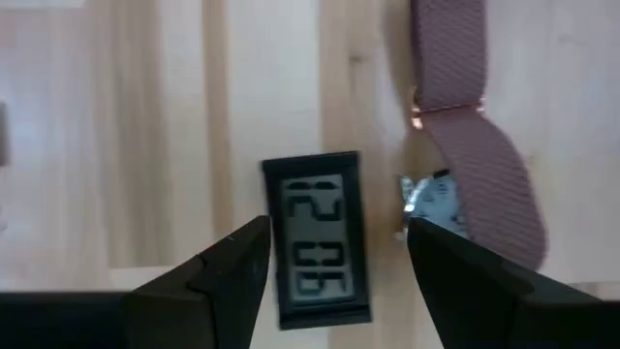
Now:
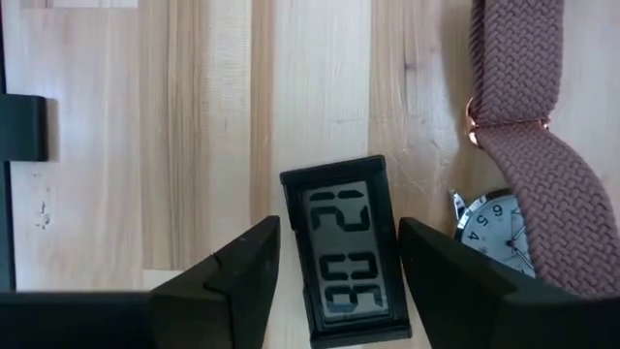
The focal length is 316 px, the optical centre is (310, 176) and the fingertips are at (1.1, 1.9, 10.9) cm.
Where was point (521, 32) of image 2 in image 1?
[452, 25]
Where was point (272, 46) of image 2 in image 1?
[225, 44]
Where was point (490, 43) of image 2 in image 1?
[426, 35]
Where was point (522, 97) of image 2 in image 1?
[457, 84]
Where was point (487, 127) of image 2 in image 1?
[429, 112]
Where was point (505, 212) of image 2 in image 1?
[449, 191]
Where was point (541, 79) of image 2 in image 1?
[471, 67]
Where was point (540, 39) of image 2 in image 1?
[468, 32]
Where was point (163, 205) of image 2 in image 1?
[125, 203]
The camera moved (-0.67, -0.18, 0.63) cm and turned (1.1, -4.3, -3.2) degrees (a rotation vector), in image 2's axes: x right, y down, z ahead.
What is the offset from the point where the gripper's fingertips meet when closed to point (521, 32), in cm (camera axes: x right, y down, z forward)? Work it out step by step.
Match in image 1: (452, 25)
Lens distortion: small
Corrected for the turn = (452, 25) rotated by (-1.1, 4.3, 3.2) degrees = (489, 36)
Shift in x = 489 - 521 = -32 px
Pixels from centre = 489 - 310 = 179 px
Depth = (focal length * move right - pixels from centre * move ahead) / shift = (316 * (-0.67) - 179 * 0.63) / (-32) = (-211.72 - 112.77) / (-32) = -324.49 / (-32) = 10.1 cm
Right of the camera = (x - centre x) * depth / focal length = (521 - 310) * 10.1 / 316 = 6.7 cm
Down from the camera = (y - centre y) * depth / focal length = (32 - 176) * 10.1 / 316 = -4.6 cm
Offset = (right, down, depth) - fingertips = (6.7, -4.6, 10.1) - (1.1, 1.9, 10.9) = (5.6, -6.5, -0.8) cm
Would closing now pinch that exact spot? no
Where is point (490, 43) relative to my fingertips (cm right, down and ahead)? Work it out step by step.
Match in image 1: (426, 35)
Lens distortion: small
Corrected for the turn = (426, 35) rotated by (-1.1, 4.3, 3.2) degrees = (460, 45)
Shift in x = 460 - 490 = -30 px
Pixels from centre = 460 - 310 = 150 px
Depth = (focal length * move right - pixels from centre * move ahead) / shift = (316 * (-0.67) - 150 * 0.63) / (-30) = (-211.72 - 94.5) / (-30) = -306.22 / (-30) = 10.2 cm
Right of the camera = (x - centre x) * depth / focal length = (490 - 310) * 10.2 / 316 = 5.8 cm
Down from the camera = (y - centre y) * depth / focal length = (43 - 176) * 10.2 / 316 = -4.3 cm
Offset = (right, down, depth) - fingertips = (5.8, -4.3, 10.2) - (1.1, 1.9, 10.9) = (4.7, -6.2, -0.7) cm
Would closing now pinch that exact spot? no
